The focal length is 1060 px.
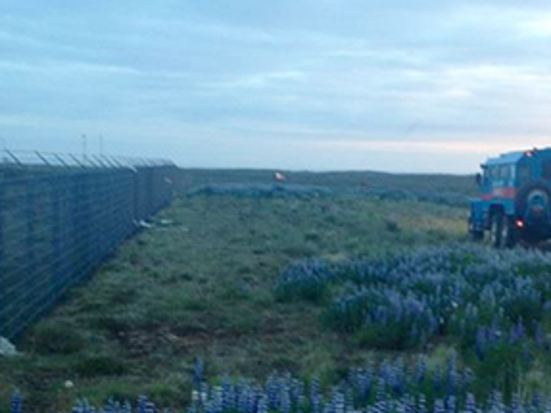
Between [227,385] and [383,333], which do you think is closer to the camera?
[227,385]

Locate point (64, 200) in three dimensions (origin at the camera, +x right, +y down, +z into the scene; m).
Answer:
(-3.15, -0.07, 16.26)

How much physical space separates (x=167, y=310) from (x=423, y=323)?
403 centimetres

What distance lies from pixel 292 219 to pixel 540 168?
13.6 meters

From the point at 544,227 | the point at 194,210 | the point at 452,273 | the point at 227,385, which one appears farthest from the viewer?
the point at 194,210

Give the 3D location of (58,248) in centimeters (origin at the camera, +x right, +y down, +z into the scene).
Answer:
(-312, 62, 1565)

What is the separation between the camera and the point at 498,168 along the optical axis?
93.0 ft

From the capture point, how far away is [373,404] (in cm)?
729

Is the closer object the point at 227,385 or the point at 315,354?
the point at 227,385

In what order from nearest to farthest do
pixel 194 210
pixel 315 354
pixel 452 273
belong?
pixel 315 354, pixel 452 273, pixel 194 210

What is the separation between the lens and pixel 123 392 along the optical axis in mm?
9127

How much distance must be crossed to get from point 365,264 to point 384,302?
163 inches

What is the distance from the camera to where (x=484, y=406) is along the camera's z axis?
8.01 m

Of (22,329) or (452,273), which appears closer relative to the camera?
(22,329)

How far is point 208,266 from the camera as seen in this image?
2065 centimetres

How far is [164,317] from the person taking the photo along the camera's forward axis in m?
14.1

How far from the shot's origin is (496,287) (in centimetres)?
1394

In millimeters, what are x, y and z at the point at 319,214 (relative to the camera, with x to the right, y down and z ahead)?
(1778, 314, 42407)

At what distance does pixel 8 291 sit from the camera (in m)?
11.9

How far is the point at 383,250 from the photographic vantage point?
22894mm

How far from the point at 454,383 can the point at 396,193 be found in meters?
64.7

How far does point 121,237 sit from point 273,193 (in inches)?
1447

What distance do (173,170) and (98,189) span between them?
132ft
